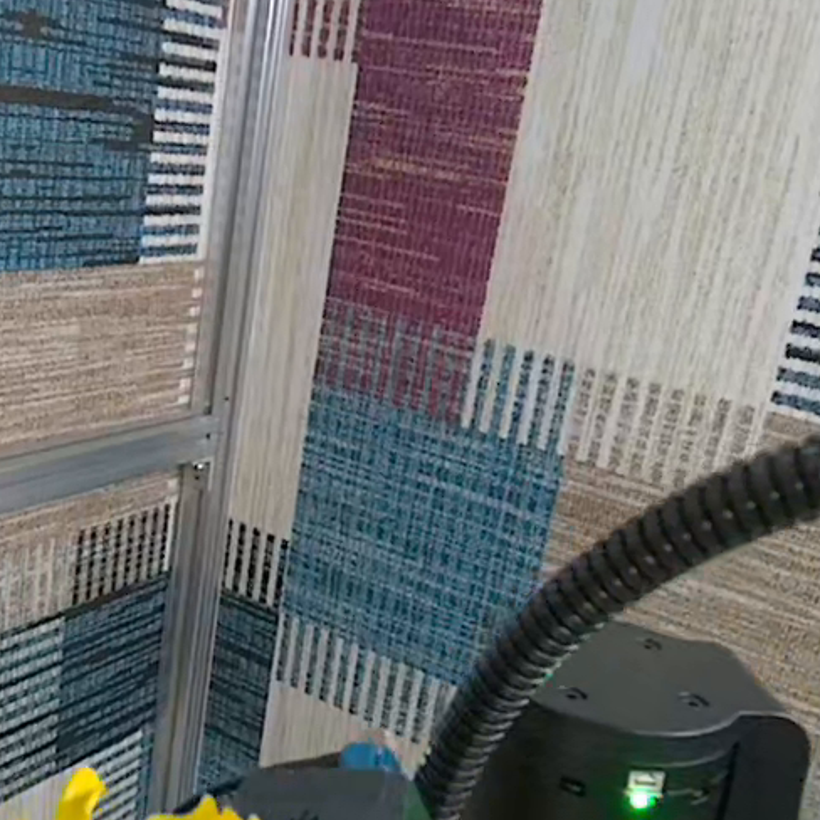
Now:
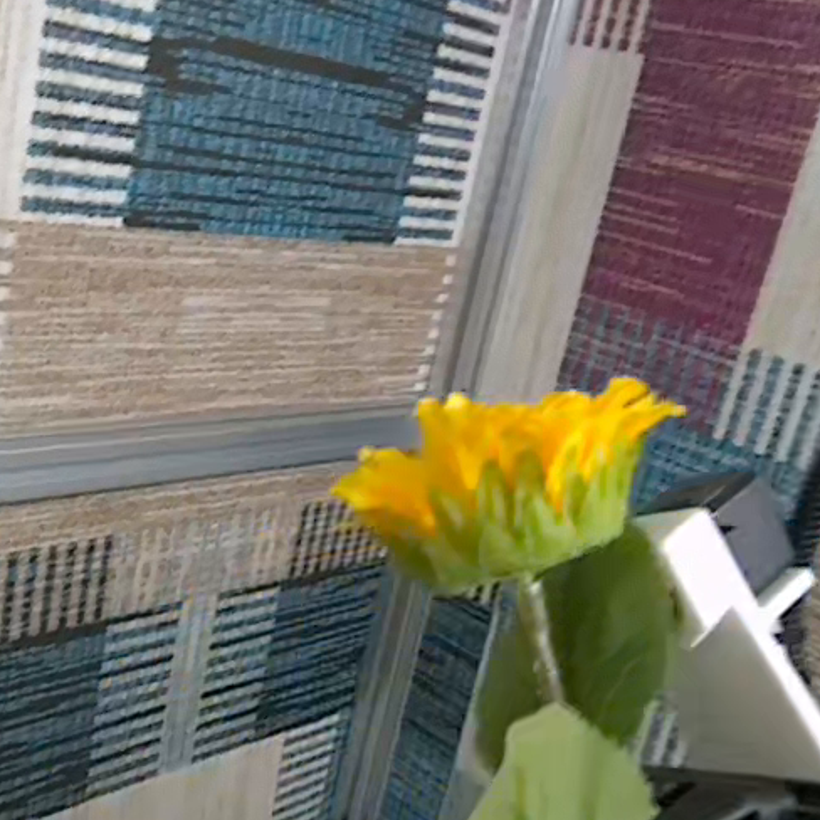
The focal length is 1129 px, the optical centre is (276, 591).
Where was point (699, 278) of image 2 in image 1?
[431, 275]
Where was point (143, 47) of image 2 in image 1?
out of view
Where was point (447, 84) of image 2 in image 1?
[173, 102]
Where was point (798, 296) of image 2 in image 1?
[522, 287]
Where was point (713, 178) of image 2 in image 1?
[433, 180]
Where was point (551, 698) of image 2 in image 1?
moved
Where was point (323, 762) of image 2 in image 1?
[132, 780]
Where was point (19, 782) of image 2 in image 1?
out of view
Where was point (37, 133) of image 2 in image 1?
out of view
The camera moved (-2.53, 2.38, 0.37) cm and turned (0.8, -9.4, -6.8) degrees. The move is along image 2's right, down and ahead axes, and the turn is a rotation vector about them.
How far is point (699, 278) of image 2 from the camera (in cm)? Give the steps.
In image 1: (431, 275)
Lens distortion: small, but non-square pixels can throw off triangulation
Depth by eye ≈ 78.3 cm
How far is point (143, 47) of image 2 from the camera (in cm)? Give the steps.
In image 1: out of view, so can't triangulate
Depth by eye ≈ 61.6 cm
